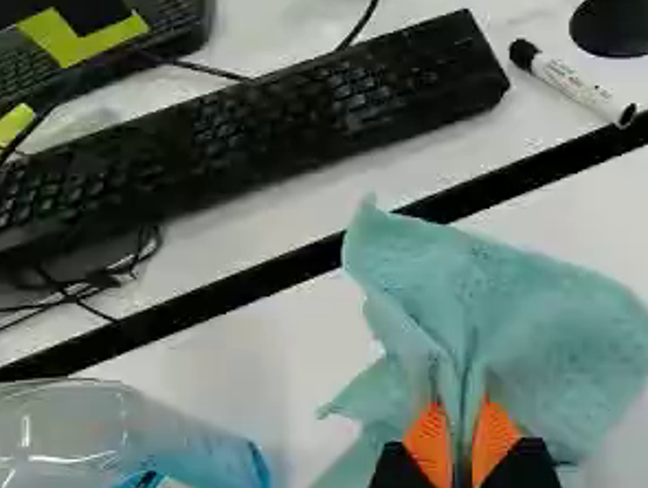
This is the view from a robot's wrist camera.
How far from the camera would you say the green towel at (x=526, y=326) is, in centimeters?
15 cm.
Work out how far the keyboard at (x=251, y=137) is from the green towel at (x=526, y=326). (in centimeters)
33 cm.
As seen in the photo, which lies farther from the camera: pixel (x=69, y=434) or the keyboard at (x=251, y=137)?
The keyboard at (x=251, y=137).
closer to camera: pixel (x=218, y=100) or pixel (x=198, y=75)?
Pixel (x=218, y=100).
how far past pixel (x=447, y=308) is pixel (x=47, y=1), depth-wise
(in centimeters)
27 cm.
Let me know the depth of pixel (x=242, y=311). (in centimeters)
39 cm.
